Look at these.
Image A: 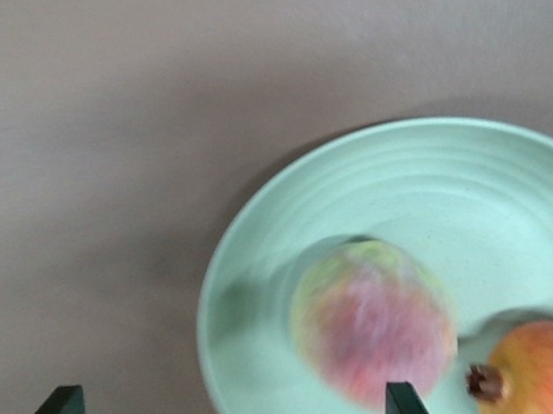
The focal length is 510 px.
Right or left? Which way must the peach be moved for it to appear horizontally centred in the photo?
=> left
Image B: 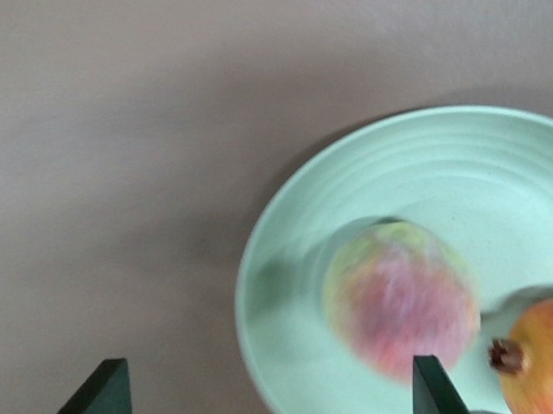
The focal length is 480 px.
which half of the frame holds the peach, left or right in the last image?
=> right
